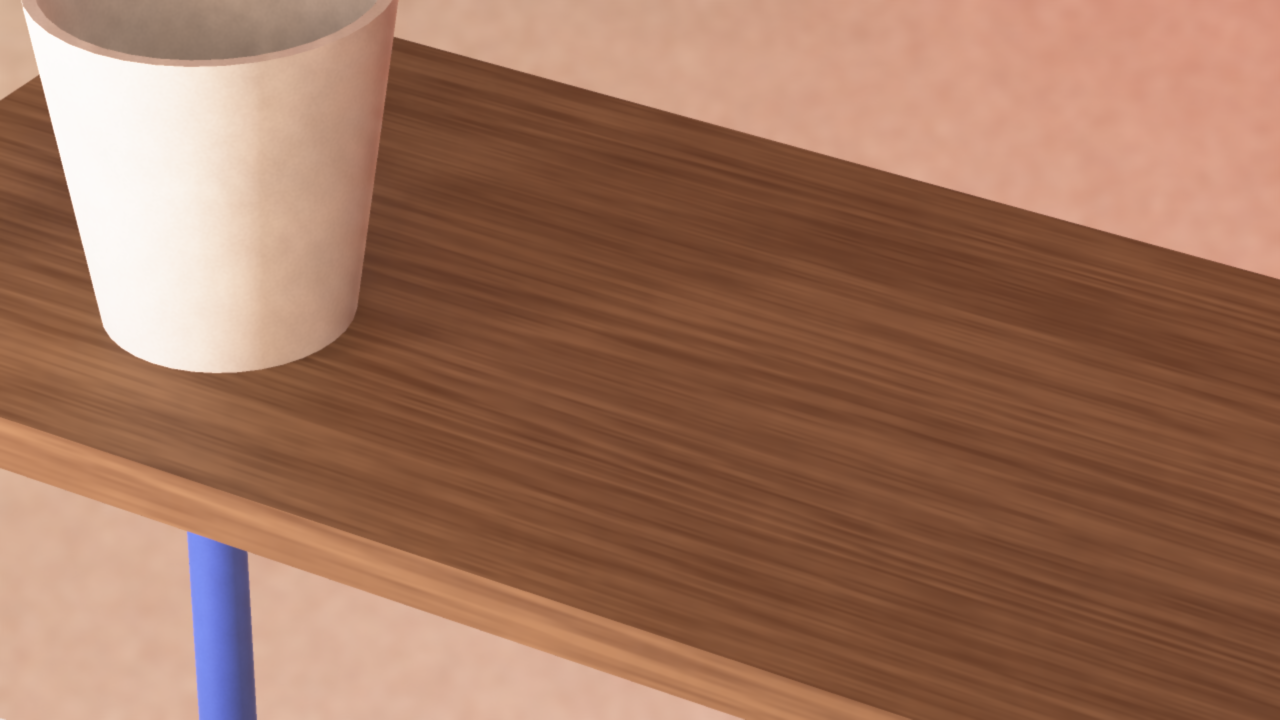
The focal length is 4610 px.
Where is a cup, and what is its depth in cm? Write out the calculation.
Location: (219, 166)
Edge pixels: (68, 186), (372, 186)
Size in the image = 372 − 68 = 304 px
Physical size ≈ 6.5 cm
Distance = focal length × physical size / size in the image = 4610 × 6.5 / 304 = 98.6 cm
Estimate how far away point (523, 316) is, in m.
1.017
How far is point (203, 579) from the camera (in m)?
1.246
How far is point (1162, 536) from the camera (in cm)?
94.0
